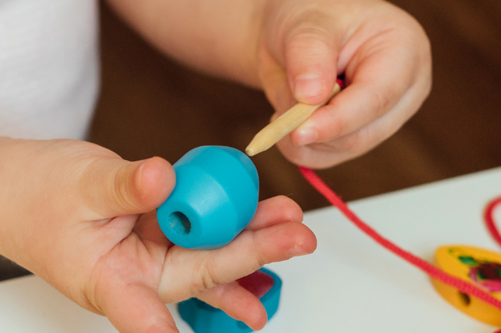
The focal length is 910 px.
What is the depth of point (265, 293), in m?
0.25
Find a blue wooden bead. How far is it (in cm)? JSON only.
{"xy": [209, 198], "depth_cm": 21.8}
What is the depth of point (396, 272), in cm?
27.3
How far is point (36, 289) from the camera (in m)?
0.27
